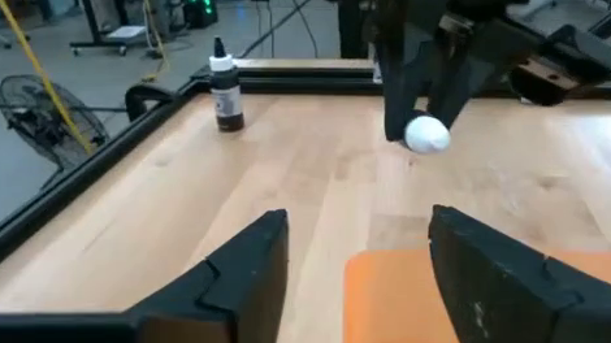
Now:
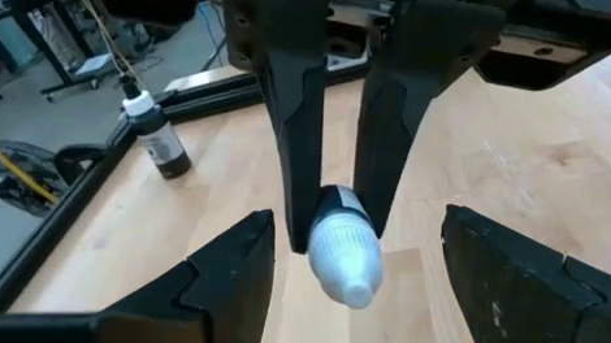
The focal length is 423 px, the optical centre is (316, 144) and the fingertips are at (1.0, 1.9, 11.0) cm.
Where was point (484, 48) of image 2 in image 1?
[518, 62]
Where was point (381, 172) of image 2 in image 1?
[448, 110]
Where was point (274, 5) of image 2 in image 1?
[418, 1]
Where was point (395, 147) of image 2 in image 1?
[459, 99]
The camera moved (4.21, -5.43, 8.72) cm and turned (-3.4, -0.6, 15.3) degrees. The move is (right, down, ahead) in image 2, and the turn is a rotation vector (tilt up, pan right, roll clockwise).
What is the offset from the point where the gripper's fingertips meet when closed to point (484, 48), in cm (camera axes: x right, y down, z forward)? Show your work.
Match in image 1: (518, 62)
Lens distortion: small
Without the rotation = (518, 62) rotated by (3.4, 0.6, -15.3) degrees = (494, -17)
Parallax in y = -17 - 48 = -65 px
Pixels from centre = -17 - 144 = -161 px
Depth = (focal length × move down - pixels from centre × move ahead) / parallax = (423 × (-5.43) - (-161) × 8.72) / (-65) = (-2296.89 - (-1403.92)) / (-65) = -892.97 / (-65) = 13.7 cm
Right of the camera = (x - centre x) × depth / focal length = (484 - 316) × 13.7 / 423 = 5.4 cm
Down from the camera = (y - centre y) × depth / focal length = (48 - 144) × 13.7 / 423 = -3.1 cm
From the fingertips = (right, down, depth) - fingertips = (5.4, -3.1, 13.7) - (1.0, 1.9, 11.0) = (4.4, -5.0, 2.7) cm
Is that point where the fingertips would close? no
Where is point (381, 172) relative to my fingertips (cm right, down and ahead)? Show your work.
Match in image 1: (448, 110)
Lens distortion: small
Without the rotation = (448, 110) rotated by (3.4, 0.6, -15.3) degrees = (437, 50)
Parallax in y = 50 - 172 = -122 px
Pixels from centre = 50 - 144 = -94 px
Depth = (focal length × move down - pixels from centre × move ahead) / parallax = (423 × (-5.43) - (-94) × 8.72) / (-122) = (-2296.89 - (-819.68)) / (-122) = -1477.21 / (-122) = 12.1 cm
Right of the camera = (x - centre x) × depth / focal length = (381 - 316) × 12.1 / 423 = 1.9 cm
Down from the camera = (y - centre y) × depth / focal length = (172 - 144) × 12.1 / 423 = 0.8 cm
From the fingertips = (right, down, depth) - fingertips = (1.9, 0.8, 12.1) - (1.0, 1.9, 11.0) = (0.9, -1.1, 1.1) cm
Is that point where the fingertips would close? maybe
